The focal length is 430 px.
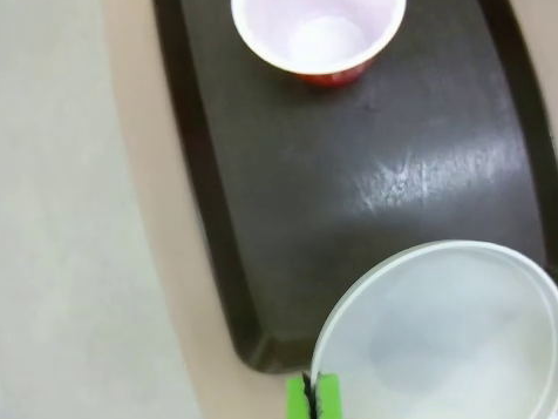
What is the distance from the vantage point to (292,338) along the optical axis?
34.4 cm

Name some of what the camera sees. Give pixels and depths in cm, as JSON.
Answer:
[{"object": "upright red cup", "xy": [320, 8], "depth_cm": 31.2}]

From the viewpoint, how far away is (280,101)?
33.7 cm

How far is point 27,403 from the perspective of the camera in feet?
4.632

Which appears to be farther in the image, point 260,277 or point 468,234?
point 260,277

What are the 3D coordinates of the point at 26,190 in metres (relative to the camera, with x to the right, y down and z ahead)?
(-0.911, -0.080, 1.352)

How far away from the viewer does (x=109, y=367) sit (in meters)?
1.318

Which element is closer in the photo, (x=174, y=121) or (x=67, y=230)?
(x=174, y=121)

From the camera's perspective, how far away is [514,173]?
0.306 m

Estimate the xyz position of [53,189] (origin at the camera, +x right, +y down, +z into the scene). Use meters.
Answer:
(-0.776, -0.078, 1.327)

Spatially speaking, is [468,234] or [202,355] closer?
[468,234]

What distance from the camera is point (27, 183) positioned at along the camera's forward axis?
1.350m

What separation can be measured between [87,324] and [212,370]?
1.161 metres

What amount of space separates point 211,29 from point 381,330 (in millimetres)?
295

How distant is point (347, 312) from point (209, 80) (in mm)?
259

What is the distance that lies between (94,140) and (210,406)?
1.144 meters

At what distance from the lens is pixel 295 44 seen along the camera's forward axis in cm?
32.6

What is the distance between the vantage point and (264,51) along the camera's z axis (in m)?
0.228
